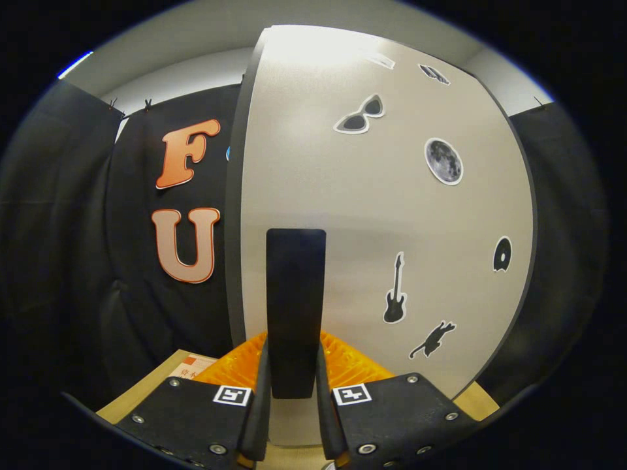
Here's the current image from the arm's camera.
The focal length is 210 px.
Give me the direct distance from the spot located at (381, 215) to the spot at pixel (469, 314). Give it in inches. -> 6.0 in
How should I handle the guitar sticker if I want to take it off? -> Lift one edge gently and peel it slowly so it doesn't tear.
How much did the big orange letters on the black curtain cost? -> I can't tell their price from the photo.
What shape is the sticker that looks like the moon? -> Round, like a disc.
